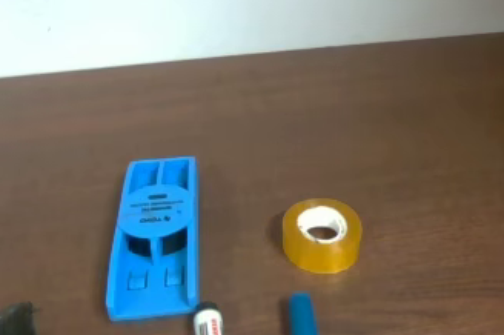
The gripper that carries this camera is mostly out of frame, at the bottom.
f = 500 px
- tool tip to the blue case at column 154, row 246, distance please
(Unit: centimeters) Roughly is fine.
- Something like 24 cm.
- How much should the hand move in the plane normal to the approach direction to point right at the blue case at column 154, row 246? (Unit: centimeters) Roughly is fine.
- Go 8 cm left and 12 cm down.
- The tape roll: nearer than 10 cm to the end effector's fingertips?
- no
